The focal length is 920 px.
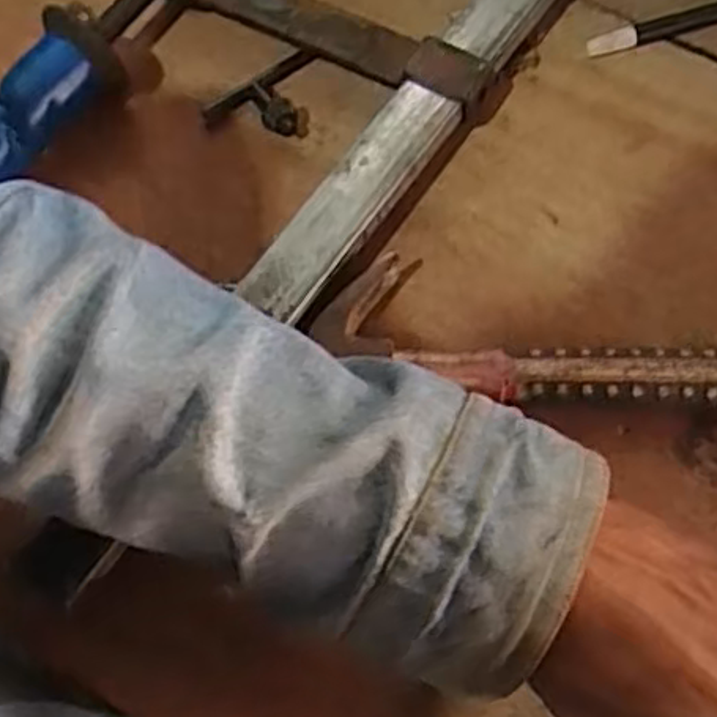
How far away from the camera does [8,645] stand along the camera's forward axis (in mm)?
354

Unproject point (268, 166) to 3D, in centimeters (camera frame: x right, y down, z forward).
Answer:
(-4.1, -8.9, 43.8)

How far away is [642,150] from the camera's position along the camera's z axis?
424mm

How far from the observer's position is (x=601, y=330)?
1.286 ft

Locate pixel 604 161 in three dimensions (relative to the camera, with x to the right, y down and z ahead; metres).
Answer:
(0.114, -0.091, 0.425)

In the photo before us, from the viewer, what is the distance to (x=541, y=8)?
0.437 metres

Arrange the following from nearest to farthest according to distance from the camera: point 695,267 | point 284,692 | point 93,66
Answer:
point 284,692
point 695,267
point 93,66

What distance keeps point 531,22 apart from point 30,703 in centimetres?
36.1

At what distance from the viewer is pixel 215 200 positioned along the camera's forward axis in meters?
0.435

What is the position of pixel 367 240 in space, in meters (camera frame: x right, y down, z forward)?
(0.005, -0.051, 0.402)

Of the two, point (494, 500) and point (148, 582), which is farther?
point (148, 582)

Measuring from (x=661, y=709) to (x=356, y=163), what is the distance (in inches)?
10.13

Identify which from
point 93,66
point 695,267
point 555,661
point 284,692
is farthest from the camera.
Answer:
point 93,66

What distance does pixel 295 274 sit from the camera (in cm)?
38.7

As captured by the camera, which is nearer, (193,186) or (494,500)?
(494,500)

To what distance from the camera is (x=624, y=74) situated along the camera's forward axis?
441 millimetres

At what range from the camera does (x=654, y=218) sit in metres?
0.409

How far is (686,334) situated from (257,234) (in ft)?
0.648

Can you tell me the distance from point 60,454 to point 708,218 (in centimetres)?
29.3

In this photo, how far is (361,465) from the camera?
0.260 m

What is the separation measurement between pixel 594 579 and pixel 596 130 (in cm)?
25.1

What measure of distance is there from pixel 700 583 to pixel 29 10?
42.2 centimetres

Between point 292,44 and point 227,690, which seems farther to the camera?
point 292,44
